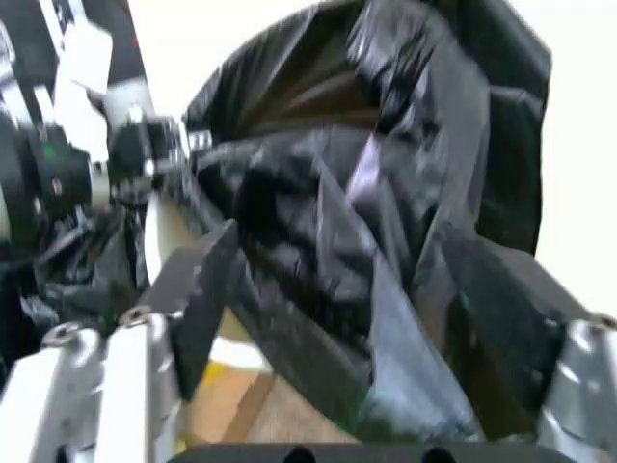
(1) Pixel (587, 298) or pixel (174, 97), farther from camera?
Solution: Pixel (174, 97)
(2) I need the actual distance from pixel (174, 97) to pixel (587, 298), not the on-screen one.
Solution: 0.783 m
